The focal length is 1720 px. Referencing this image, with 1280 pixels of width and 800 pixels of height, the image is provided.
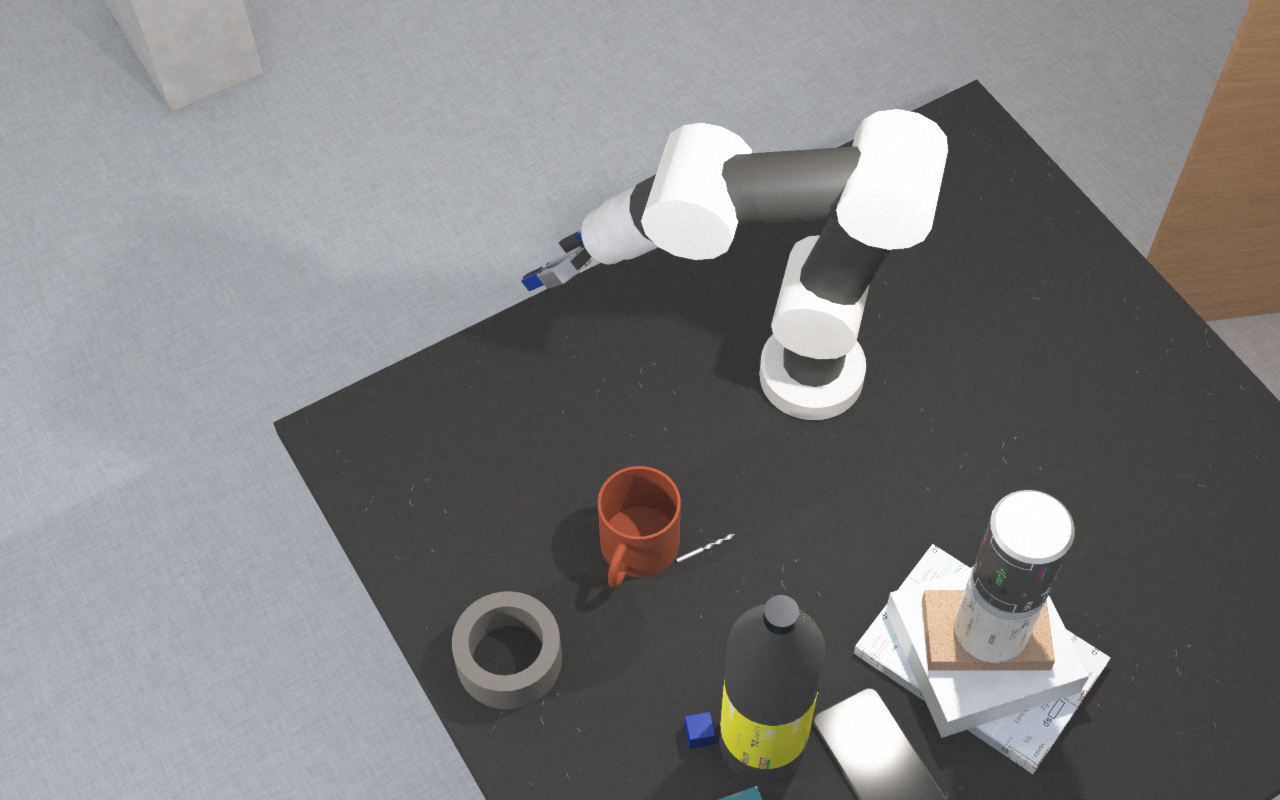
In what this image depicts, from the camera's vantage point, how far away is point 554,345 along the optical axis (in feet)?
6.564

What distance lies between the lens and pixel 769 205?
1646mm

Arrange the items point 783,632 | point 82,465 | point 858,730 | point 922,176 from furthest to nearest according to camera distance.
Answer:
point 82,465, point 858,730, point 922,176, point 783,632

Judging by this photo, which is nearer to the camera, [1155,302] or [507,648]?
[507,648]

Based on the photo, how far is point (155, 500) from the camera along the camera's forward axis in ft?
8.871

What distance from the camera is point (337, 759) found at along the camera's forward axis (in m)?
2.478

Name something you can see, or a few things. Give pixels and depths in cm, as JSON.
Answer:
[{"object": "mug", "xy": [638, 514], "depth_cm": 187.9}]

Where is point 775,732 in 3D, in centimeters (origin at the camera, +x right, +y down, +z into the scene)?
(12.6, 30.9, 160.5)

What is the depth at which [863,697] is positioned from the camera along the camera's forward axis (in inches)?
69.31

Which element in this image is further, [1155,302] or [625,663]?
[1155,302]

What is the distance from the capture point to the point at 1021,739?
1.724 metres

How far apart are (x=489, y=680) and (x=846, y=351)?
506 mm

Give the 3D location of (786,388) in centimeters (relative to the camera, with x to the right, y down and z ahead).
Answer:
(16.4, -1.3, 192.6)

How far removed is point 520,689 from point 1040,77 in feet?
6.156

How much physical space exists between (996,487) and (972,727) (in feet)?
0.959

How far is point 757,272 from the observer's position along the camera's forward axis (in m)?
2.053

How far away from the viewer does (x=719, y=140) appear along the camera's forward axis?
65.57 inches

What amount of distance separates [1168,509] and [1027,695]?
0.315 metres
